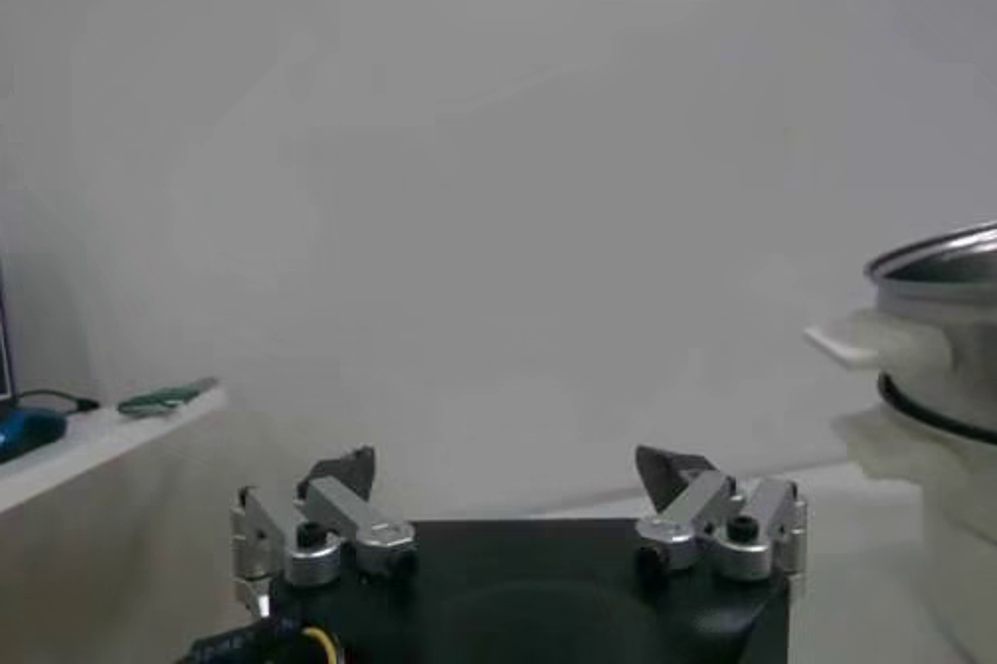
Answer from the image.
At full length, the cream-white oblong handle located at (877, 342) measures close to 75 mm.
